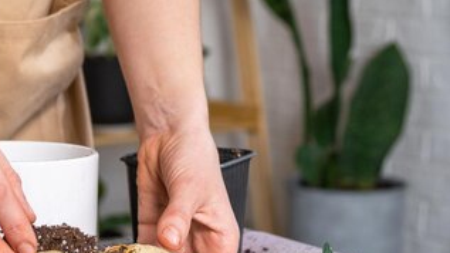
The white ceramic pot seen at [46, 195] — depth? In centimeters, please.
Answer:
141.6
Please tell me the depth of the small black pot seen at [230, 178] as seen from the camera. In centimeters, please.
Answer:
155.0
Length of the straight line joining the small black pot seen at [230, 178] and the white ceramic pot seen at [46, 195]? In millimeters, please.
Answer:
197
